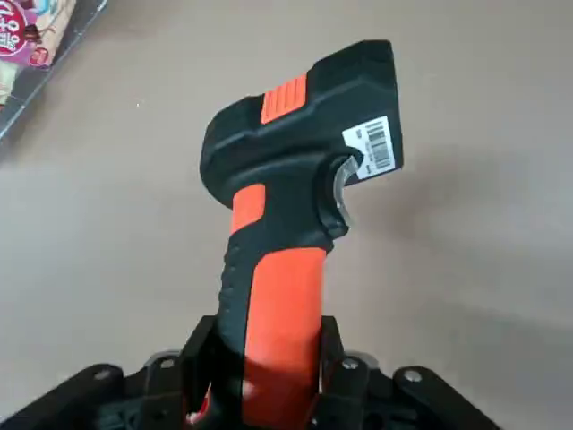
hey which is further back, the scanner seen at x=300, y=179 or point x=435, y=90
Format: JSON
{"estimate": "point x=435, y=90"}
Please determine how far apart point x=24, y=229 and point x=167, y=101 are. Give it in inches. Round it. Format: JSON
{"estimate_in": 10}
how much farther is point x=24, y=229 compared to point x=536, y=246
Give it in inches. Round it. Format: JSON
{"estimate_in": 7}
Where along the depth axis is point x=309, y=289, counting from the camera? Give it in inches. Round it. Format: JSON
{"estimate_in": 5}
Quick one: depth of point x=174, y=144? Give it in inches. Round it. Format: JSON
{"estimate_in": 15}
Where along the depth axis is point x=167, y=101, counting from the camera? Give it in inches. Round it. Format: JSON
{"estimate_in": 15}
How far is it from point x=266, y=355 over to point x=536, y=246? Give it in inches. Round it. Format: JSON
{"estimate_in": 10}
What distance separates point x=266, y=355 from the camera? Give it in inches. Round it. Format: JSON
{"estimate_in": 5}
